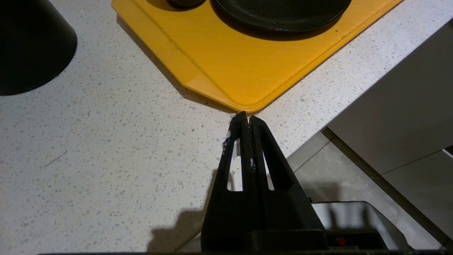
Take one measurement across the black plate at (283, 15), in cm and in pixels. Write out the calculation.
Real size ≈ 15.4 cm
Endpoints: (228, 15), (340, 15)
Apparent size = 340 - 228 = 112 px
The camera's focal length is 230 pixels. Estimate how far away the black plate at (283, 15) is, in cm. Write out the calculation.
Distance = focal length · real size / apparent size = 230 · 15.4 / 112 = 31.6 cm
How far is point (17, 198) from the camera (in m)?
0.23
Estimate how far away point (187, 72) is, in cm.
26.0
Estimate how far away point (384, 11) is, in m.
0.33
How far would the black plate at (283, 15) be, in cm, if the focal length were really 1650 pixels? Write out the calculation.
Distance = focal length · real size / apparent size = 1650 · 15.4 / 112 = 226.9 cm
